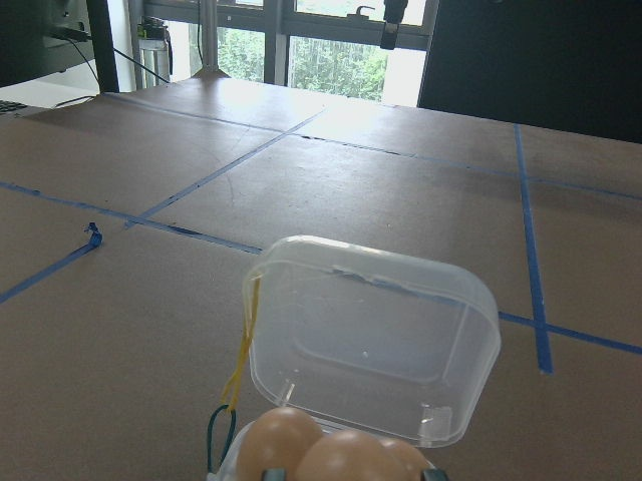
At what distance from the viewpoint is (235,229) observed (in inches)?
19.40

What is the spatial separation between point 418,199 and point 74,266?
40.8 centimetres

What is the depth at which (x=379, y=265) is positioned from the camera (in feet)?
0.60

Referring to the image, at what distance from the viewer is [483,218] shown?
57.9 cm

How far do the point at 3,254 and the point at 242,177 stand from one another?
0.960 ft

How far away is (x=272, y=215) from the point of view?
1.740ft

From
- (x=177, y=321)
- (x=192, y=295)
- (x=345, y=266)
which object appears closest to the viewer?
(x=345, y=266)

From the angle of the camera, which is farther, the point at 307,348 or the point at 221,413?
the point at 221,413

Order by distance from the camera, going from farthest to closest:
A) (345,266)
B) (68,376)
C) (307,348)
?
(68,376) → (307,348) → (345,266)

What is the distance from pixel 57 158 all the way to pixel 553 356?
63.3 cm

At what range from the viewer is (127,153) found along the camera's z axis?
0.67 metres

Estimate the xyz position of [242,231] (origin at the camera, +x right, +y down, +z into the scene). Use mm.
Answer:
(-83, -12, 489)

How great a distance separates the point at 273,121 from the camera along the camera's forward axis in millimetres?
902

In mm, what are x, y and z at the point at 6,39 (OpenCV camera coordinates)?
(-540, -350, 794)

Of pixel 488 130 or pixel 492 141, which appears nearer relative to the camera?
pixel 492 141

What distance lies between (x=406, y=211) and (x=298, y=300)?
383 mm

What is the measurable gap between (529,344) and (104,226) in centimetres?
41.0

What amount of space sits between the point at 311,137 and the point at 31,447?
0.66 m

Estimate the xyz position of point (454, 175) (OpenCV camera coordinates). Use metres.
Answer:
(0.203, -0.103, 0.712)

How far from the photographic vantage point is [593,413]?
0.31 metres

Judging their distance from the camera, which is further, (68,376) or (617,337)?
(617,337)

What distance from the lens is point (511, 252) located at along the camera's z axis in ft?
1.66

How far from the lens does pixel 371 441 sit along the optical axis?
0.519 ft
